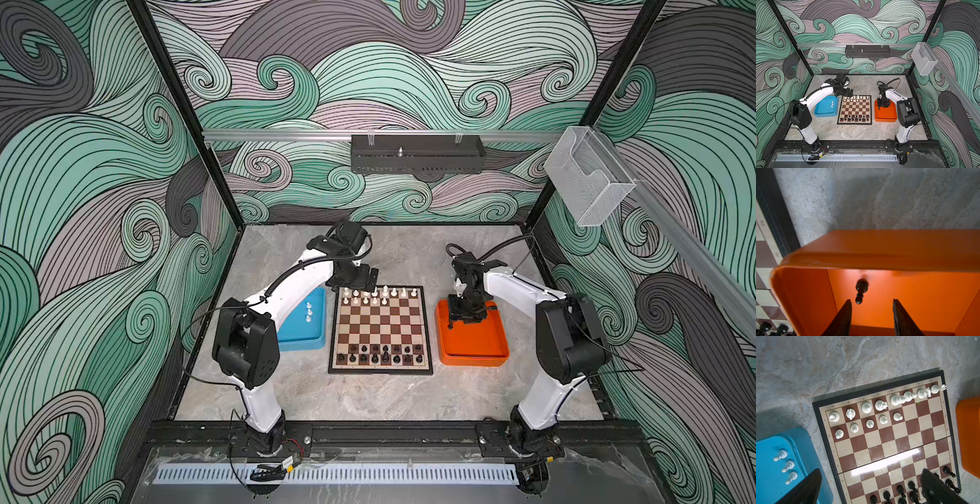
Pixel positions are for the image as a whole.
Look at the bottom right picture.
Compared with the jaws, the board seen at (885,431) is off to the right.
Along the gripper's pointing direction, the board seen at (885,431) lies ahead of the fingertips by 12 cm.
